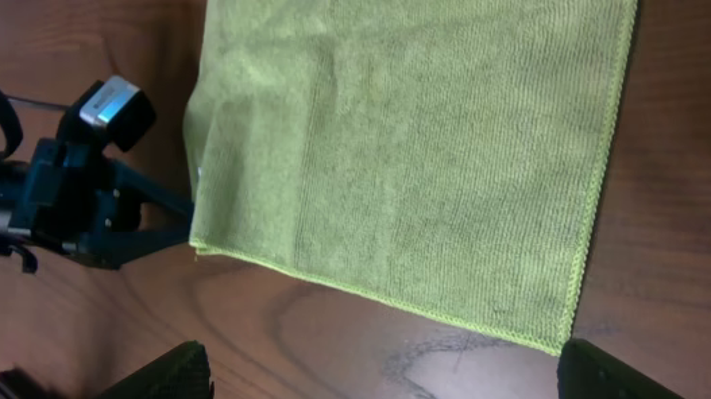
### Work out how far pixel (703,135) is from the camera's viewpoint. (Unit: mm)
154 mm

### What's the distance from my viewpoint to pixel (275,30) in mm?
300 mm

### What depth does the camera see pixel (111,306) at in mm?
416 mm

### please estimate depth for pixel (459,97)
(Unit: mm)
215 mm

